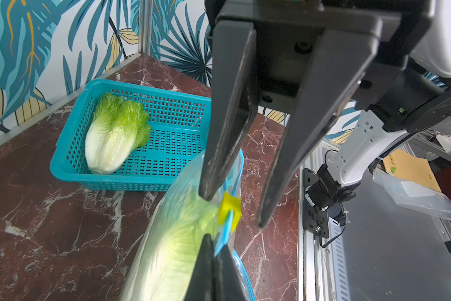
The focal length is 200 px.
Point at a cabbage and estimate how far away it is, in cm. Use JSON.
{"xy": [120, 129], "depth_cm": 44.0}
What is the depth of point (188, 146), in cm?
57.5
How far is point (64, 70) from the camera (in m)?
0.550
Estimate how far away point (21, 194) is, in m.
0.384
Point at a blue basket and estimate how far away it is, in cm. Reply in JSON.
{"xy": [179, 112], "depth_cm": 57.4}
